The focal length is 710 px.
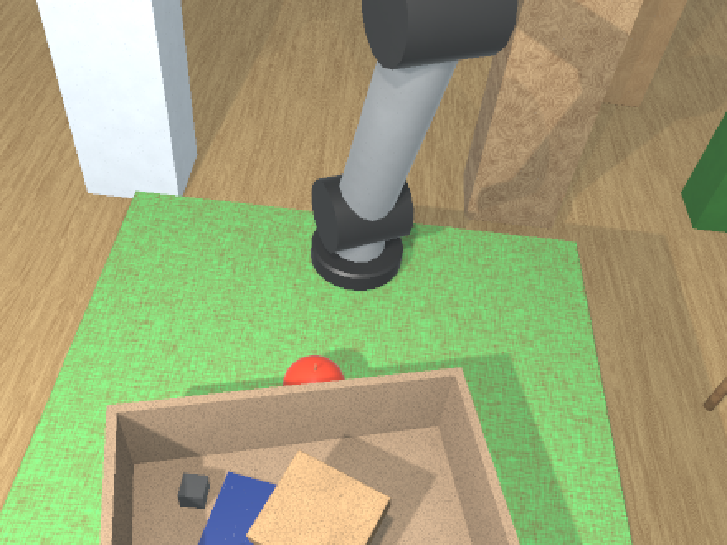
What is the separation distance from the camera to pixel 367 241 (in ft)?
3.330

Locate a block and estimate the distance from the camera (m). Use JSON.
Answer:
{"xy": [194, 491], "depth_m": 0.798}

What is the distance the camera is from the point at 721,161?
221.9 centimetres

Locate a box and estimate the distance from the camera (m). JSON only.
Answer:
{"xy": [319, 521], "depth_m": 0.734}

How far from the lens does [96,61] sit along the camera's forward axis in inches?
73.27

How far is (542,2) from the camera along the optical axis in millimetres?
1746

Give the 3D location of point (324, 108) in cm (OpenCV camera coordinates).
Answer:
(-14.0, -59.7, 261.6)

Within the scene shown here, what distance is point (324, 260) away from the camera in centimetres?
105.5

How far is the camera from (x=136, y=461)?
2.756ft

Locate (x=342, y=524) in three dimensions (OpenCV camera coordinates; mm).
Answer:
(-21, 263, 731)

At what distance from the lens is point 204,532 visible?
79.2 centimetres

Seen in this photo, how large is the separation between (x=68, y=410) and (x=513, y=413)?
0.571 metres

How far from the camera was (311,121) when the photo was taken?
2554 millimetres
